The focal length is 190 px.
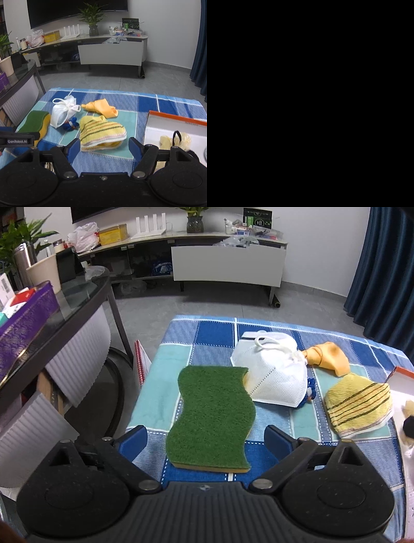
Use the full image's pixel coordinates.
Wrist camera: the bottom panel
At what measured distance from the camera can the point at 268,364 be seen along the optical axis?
0.182m

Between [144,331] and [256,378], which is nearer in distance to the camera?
[256,378]

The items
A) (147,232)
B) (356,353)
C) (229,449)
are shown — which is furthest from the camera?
(147,232)

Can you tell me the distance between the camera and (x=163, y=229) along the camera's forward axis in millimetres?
963

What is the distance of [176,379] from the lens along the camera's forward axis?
8.74 inches

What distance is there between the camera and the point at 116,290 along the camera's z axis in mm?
1192

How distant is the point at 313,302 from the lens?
1.203 metres

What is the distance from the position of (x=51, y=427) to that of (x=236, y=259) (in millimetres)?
988

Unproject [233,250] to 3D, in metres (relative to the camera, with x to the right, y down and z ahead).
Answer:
(0.121, -0.654, 0.774)

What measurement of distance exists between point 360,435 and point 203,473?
183 millimetres

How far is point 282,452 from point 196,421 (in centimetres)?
7.5

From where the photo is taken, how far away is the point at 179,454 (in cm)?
14.0

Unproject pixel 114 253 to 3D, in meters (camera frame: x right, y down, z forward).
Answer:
(-0.595, -0.824, 0.905)

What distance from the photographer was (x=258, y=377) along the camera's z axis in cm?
18.9

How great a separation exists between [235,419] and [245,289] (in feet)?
4.275

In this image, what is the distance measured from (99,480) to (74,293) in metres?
0.418

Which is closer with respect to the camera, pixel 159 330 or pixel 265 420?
pixel 265 420

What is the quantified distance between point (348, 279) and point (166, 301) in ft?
4.800

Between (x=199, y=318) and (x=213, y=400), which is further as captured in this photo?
(x=199, y=318)

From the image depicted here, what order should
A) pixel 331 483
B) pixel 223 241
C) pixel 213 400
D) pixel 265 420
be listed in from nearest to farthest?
pixel 331 483 → pixel 213 400 → pixel 265 420 → pixel 223 241

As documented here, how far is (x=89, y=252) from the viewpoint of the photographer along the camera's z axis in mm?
834

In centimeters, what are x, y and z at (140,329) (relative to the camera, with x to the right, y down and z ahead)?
(-35.8, -28.3, 93.4)

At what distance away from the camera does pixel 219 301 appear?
3.635 ft
